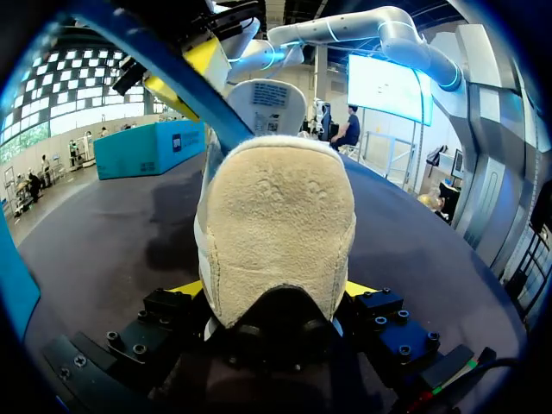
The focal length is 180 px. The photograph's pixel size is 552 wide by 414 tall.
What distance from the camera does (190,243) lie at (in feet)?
0.609

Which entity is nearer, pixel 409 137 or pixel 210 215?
pixel 210 215

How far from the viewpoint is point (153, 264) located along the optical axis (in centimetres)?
14.9

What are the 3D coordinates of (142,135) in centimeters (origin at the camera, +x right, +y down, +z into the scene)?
(-33.9, -19.4, 34.9)

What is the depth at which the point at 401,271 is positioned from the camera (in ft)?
0.509

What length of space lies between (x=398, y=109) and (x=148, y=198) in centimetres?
222.8

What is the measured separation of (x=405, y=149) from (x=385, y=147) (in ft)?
1.525

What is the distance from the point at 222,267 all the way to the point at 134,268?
14.8cm

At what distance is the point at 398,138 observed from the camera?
2.533 m

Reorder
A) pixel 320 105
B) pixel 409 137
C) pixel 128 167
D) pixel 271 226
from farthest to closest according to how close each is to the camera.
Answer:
pixel 320 105 → pixel 409 137 → pixel 128 167 → pixel 271 226

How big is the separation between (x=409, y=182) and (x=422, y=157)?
53.1 centimetres

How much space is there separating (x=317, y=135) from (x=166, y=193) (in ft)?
13.713

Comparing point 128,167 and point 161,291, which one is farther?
point 128,167

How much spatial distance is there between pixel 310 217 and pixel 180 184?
0.361 meters

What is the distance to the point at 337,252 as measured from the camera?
6.4cm

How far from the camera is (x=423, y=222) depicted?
10.00 inches

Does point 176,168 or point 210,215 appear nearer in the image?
point 210,215

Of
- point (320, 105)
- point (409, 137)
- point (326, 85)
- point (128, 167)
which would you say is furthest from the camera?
point (326, 85)

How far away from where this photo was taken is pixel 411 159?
230.0 centimetres

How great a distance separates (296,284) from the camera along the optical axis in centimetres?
6.2

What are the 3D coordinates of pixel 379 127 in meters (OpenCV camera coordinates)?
(2.133, -1.714, 2.998)

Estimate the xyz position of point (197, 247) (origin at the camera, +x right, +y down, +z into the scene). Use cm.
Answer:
(-8.3, 3.9, 18.0)

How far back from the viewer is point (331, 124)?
12.184 feet
